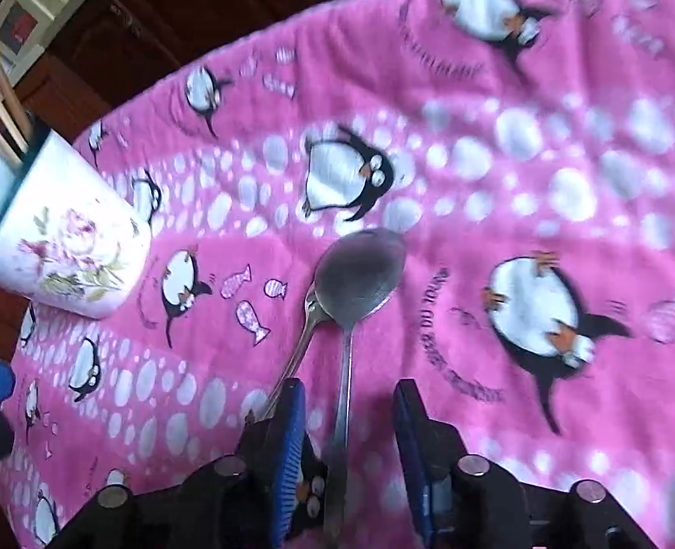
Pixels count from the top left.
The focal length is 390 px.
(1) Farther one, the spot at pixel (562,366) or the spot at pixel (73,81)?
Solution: The spot at pixel (73,81) is farther.
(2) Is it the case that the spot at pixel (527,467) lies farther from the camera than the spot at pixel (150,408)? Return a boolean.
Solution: false
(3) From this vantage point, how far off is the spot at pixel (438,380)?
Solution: 129 mm or so.
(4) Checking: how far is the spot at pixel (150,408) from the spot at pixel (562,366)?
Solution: That's roughly 198 mm.
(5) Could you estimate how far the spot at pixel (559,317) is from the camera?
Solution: I'd say 117 mm.
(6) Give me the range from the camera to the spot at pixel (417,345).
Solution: Roughly 139 mm.
